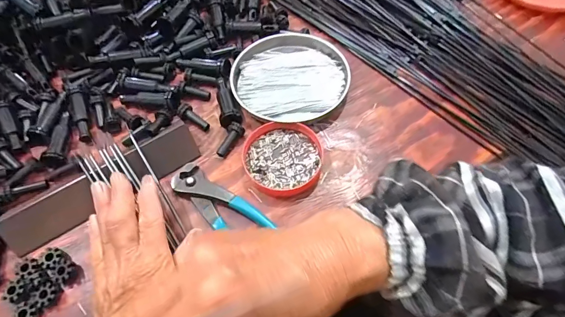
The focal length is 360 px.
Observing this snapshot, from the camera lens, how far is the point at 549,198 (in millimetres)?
206

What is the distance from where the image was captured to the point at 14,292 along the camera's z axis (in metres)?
0.305

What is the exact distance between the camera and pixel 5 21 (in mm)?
451

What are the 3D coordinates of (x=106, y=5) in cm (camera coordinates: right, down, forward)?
(-22.8, -19.8, 46.2)

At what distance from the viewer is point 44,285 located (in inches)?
12.06

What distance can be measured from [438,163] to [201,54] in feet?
0.978

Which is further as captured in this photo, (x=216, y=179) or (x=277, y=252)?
(x=216, y=179)

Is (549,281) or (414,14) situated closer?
(549,281)

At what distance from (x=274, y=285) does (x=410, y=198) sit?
9.7 centimetres

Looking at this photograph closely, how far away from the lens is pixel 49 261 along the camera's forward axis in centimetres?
31.7

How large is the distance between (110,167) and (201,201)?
0.094 meters

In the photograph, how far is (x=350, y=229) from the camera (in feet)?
0.679

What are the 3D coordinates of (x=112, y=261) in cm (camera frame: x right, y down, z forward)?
(-13.8, 8.4, 29.0)

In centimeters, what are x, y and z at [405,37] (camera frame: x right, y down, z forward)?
(15.2, -14.9, 44.1)

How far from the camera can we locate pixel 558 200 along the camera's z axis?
203mm

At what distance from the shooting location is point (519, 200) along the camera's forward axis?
0.212 m

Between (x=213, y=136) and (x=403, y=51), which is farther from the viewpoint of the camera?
(x=403, y=51)

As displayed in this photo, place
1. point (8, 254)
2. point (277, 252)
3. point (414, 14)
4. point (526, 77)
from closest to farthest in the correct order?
point (277, 252), point (8, 254), point (526, 77), point (414, 14)

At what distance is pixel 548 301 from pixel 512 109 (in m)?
0.238

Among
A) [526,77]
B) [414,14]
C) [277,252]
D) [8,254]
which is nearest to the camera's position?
[277,252]

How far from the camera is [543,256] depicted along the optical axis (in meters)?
0.201

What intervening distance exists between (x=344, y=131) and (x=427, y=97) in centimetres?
10.5

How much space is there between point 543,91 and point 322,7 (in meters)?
0.282
